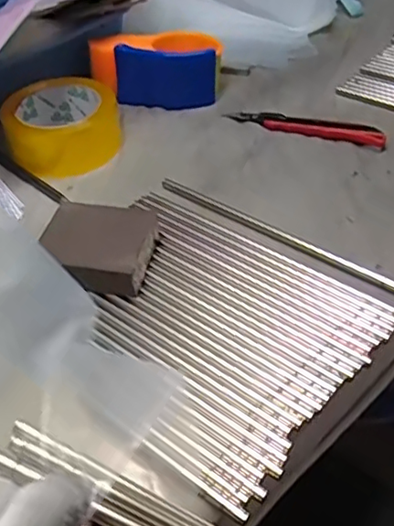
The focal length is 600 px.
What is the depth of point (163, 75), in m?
0.599
